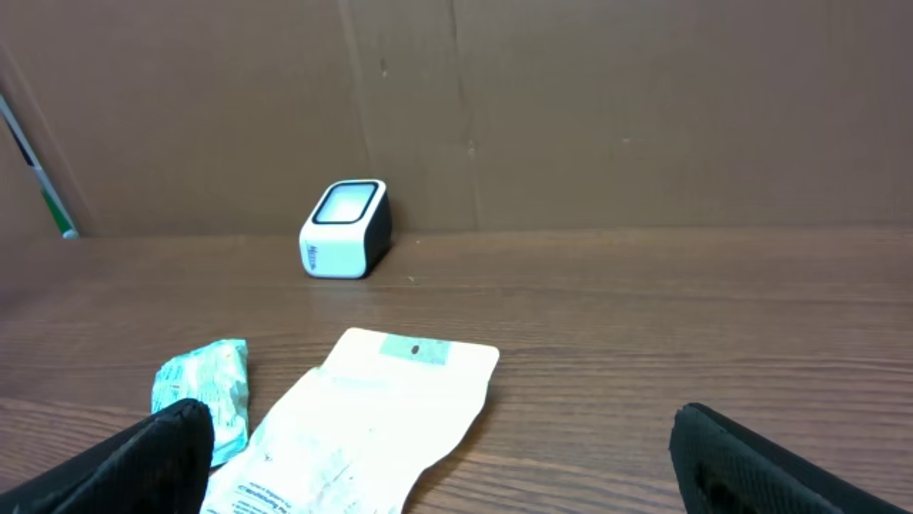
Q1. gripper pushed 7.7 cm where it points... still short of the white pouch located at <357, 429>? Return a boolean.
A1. True

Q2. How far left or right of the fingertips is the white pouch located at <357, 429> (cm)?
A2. Left 6.6 cm

